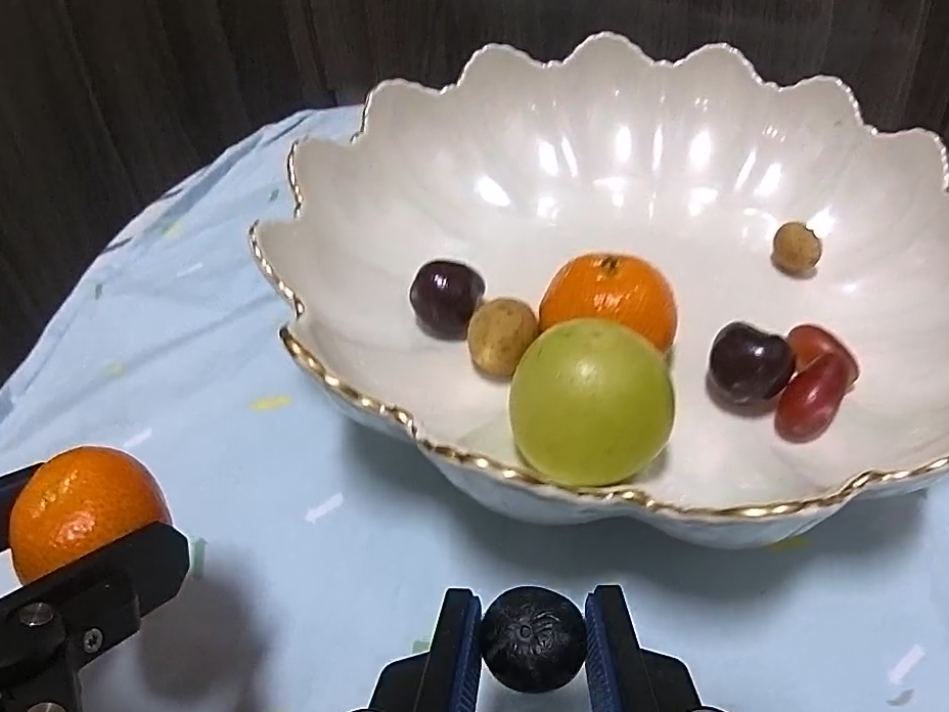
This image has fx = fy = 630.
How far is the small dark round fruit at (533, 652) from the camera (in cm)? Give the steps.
Physical size ≈ 2.1 cm
Endpoints: (533, 586), (533, 694)
Size in the image = 694 - 586 = 108 px
Depth = focal length × physical size / size in the image = 630 × 2.1 / 108 = 12.2 cm
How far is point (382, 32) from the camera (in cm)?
49.4
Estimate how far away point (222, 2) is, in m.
0.481
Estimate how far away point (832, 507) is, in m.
0.126
